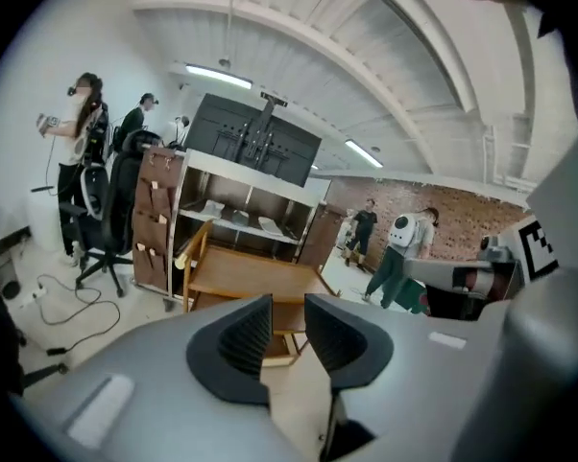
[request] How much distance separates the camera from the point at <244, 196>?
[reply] Approximately 44.3 in
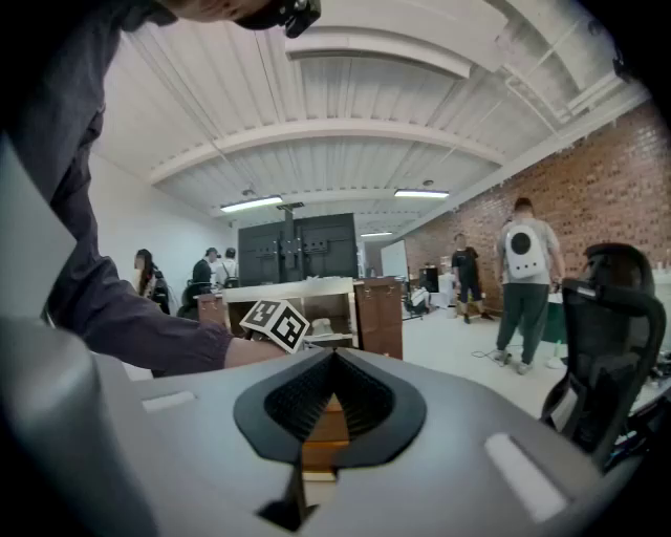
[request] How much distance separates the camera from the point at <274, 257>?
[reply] Approximately 55.6 in
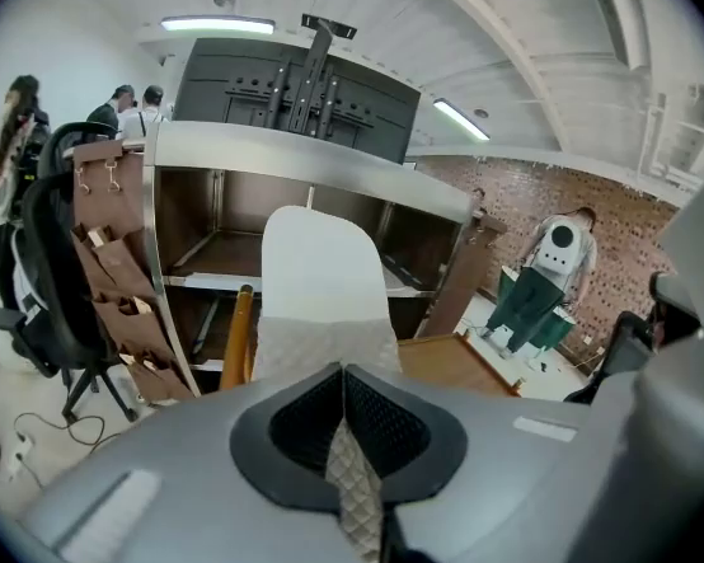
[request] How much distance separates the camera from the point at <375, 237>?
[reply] Approximately 36.0 in
